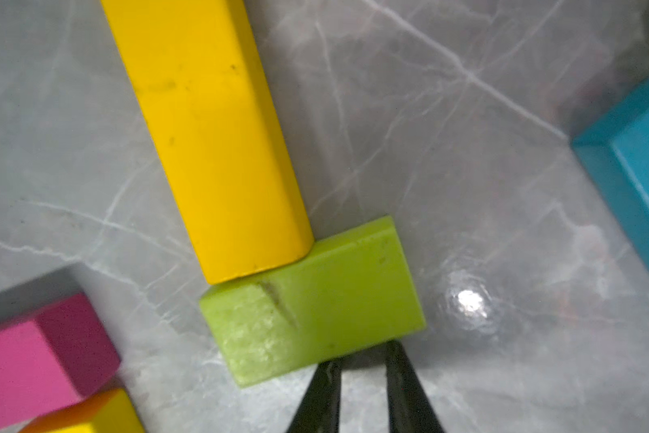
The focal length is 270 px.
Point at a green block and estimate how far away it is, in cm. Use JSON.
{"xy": [312, 301], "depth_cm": 7.7}
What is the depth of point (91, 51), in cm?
8.1
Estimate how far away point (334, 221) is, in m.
0.09
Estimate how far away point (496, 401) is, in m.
0.10
